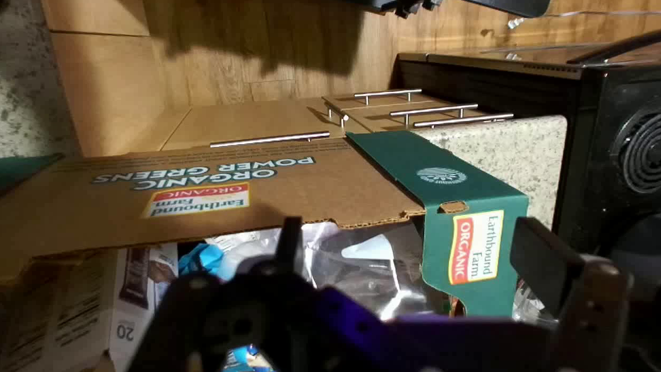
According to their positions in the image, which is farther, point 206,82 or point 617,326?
point 206,82

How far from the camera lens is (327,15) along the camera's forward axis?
1351 mm

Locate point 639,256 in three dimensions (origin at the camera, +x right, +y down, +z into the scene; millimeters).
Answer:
(529, 121, 666)

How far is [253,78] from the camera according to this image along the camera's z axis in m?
1.381

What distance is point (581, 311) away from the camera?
0.090 metres

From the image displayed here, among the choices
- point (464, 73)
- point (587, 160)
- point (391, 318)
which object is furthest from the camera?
point (464, 73)

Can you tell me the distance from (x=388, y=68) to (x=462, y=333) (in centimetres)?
143.1

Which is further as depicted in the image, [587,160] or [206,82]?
[206,82]

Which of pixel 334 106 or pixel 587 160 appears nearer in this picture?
pixel 587 160

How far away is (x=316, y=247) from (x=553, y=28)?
1485 millimetres

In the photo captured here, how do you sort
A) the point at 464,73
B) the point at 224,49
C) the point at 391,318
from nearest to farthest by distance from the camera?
the point at 391,318 → the point at 464,73 → the point at 224,49

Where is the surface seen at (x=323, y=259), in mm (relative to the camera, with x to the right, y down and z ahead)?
(-8, 75, 399)

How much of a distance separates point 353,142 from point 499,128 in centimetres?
27.1

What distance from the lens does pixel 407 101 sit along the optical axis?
1.086 meters

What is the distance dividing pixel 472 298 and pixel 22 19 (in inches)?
27.22

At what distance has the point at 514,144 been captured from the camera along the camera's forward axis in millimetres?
676

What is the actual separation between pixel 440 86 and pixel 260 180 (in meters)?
0.816

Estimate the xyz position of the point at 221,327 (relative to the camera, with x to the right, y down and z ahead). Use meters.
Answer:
(-0.031, 0.041, 0.112)

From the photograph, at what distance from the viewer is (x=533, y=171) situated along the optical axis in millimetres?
703

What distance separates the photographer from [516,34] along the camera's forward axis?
142.2 cm

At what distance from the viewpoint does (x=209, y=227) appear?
347 mm

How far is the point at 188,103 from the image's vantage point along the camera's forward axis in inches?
54.12

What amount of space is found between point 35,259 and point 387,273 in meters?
0.308
